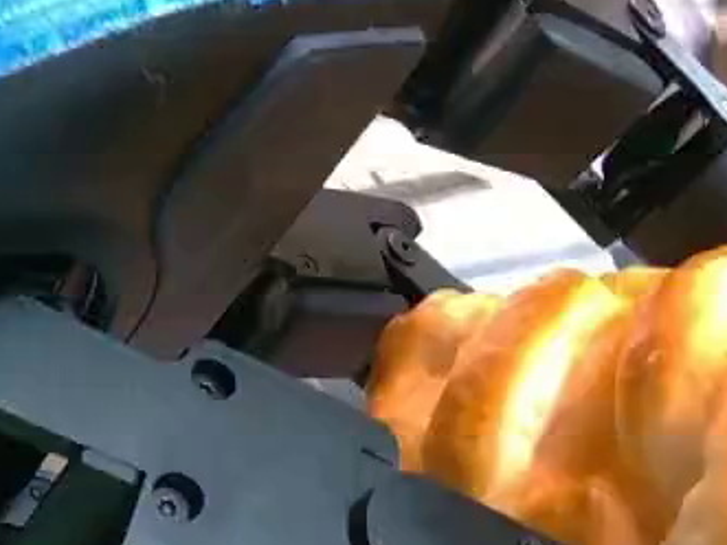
Prompt: How far away from the viewer does the spot at [49, 343] sit (inches)? Return JSON.
Response: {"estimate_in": 2.6}

Prompt: Guess how far the spot at [84, 286] is from the lens. (Unit: inches) Return JSON.
Response: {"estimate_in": 2.8}

Prompt: How far away from the viewer does the spot at [18, 220] sit (inches)? Return JSON.
Response: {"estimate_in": 2.5}

Prompt: Say whether the spot at [161, 58] is located less than 3.5 inches from the camera that shot this. Return JSON.
Response: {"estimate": true}

Prompt: what is distance of the spot at [356, 477] to the camera
(Unit: inches) Return JSON.
Response: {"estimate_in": 3.0}

